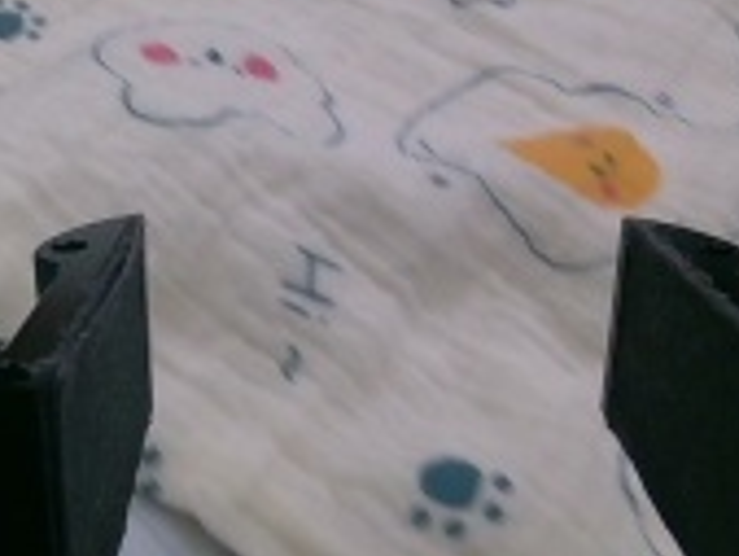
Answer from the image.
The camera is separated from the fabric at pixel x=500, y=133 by 228mm.
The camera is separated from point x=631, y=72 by 253mm.
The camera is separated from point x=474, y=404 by 178mm.
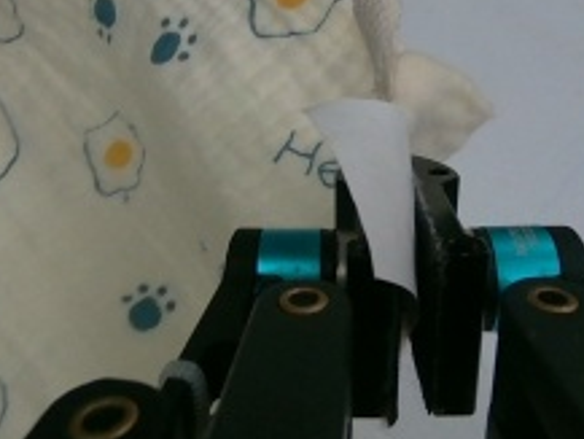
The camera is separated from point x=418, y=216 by 93mm.
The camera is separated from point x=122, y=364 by 172mm.
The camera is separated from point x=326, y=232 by 92mm.
